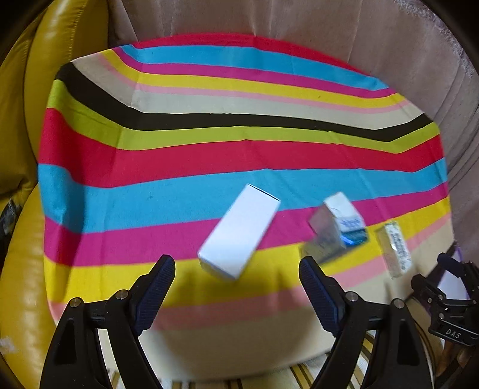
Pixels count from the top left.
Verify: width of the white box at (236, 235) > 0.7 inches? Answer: Yes
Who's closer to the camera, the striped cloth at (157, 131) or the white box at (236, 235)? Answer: The white box
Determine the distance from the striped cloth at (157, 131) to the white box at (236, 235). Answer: Approximately 8.8 inches
